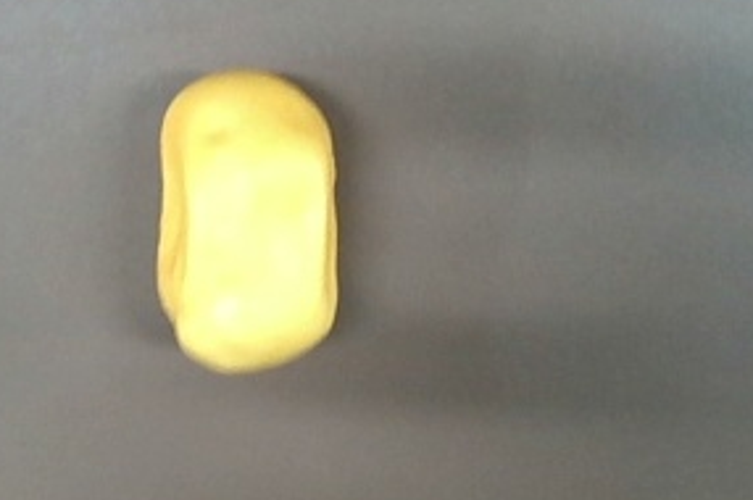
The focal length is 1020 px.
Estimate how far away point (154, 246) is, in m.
0.338
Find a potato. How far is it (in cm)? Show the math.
Location: (251, 222)
Endpoints: (247, 69), (247, 372)
Apparent size = 372 - 69 = 303 px
True size ~ 8.7 cm
Distance = focal length * true size / apparent size = 1020 * 8.7 / 303 = 29.3 cm
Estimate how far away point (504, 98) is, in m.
0.325
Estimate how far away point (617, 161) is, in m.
0.328
